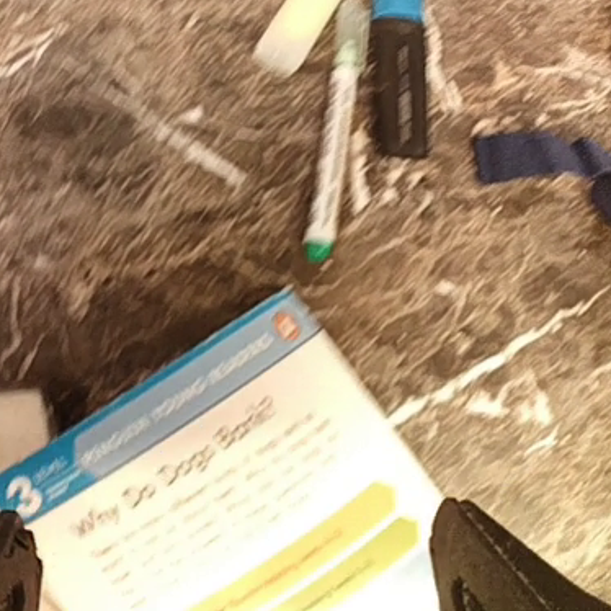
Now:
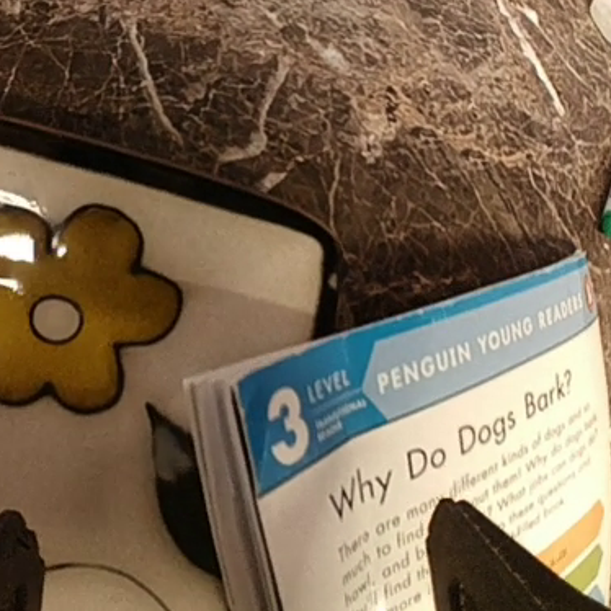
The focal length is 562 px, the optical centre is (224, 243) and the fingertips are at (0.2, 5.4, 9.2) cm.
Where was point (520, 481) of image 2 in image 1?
[240, 491]
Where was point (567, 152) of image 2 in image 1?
[256, 211]
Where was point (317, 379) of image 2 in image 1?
[40, 468]
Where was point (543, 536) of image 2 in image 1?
[295, 526]
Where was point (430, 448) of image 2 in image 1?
[139, 486]
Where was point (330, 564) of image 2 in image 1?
[88, 562]
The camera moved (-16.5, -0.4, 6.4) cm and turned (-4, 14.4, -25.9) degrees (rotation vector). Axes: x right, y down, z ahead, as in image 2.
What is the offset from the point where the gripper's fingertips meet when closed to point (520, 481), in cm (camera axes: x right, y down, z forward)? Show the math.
Match in image 1: (240, 491)
Lens distortion: too large to triangulate
Depth by eye ≈ 13.5 cm
Right of the camera ≈ 8.4 cm
Down from the camera ≈ 6.8 cm
From the fingertips = (right, down, depth) − fingertips = (8.4, 6.8, 13.5) − (0.2, 5.4, 9.2) = (8.2, 1.4, 4.3) cm
Would the fingertips close on that exact spot? no
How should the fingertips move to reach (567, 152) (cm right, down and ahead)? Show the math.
Match in image 1: (256, 211)
Lens distortion: too large to triangulate
Depth by eye ≈ 17.9 cm
Right of the camera ≈ 12.7 cm
Down from the camera ≈ -3.4 cm
From the fingertips = (right, down, depth) − fingertips = (12.7, -3.4, 17.9) − (0.2, 5.4, 9.2) = (12.5, -8.8, 8.7) cm
Would the fingertips close on that exact spot? no
